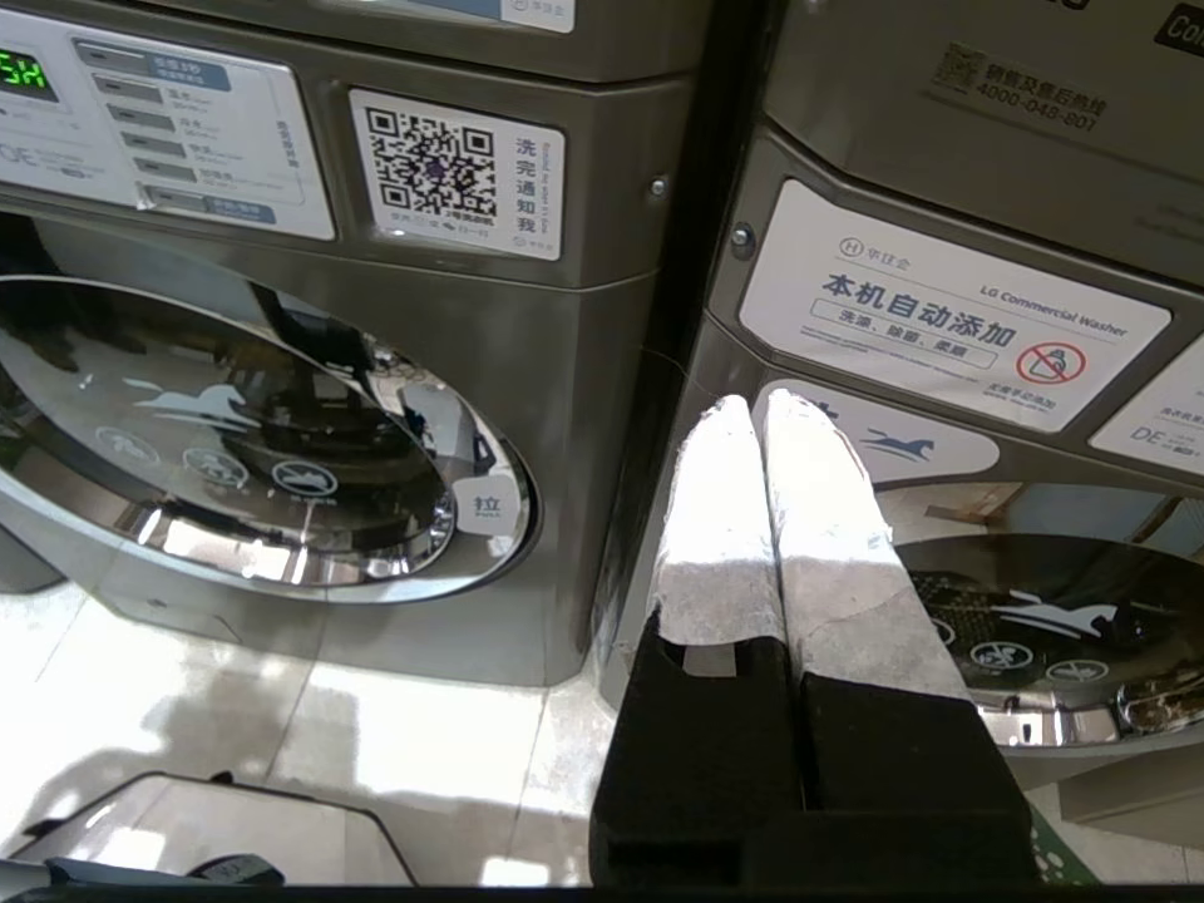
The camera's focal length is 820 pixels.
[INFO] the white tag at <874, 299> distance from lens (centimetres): 40.4
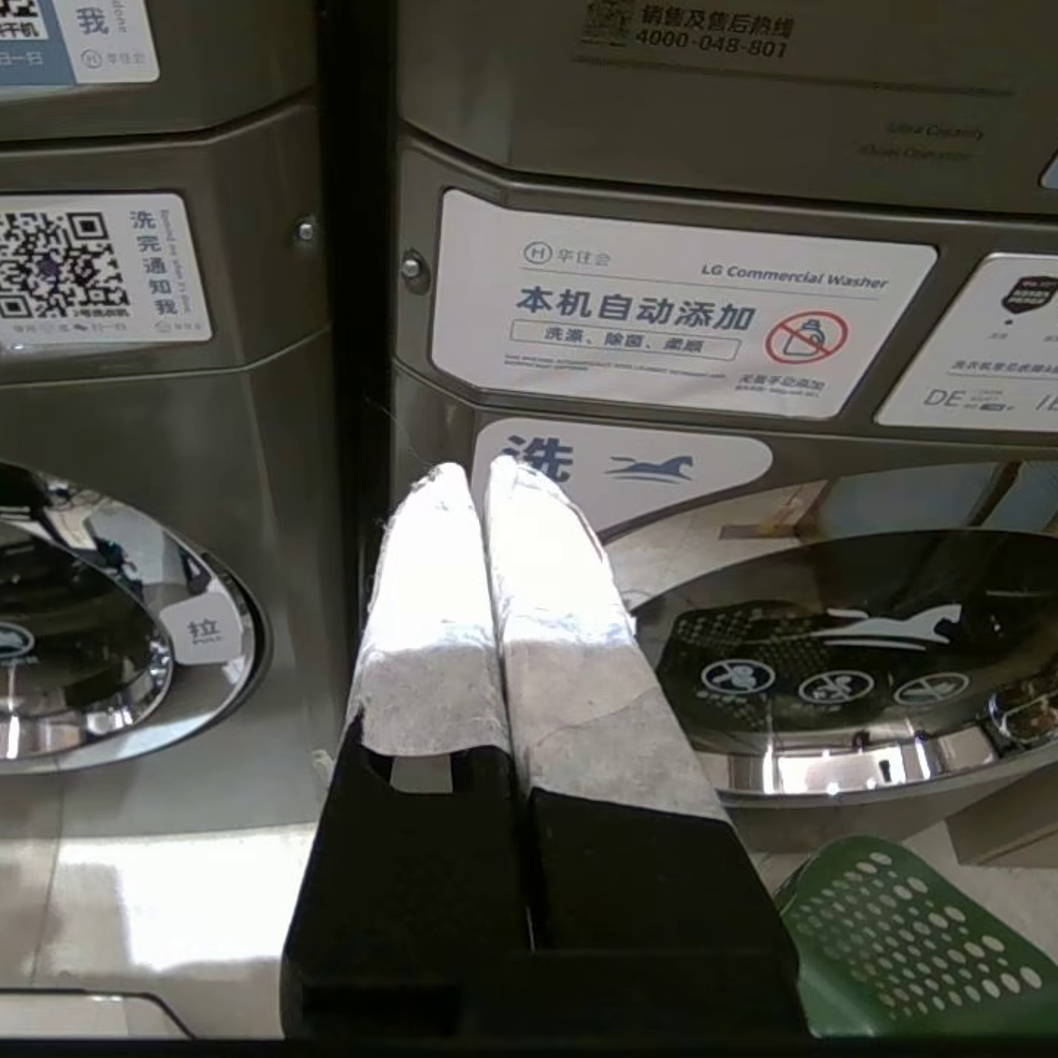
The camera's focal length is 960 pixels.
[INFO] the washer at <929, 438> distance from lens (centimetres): 45.5
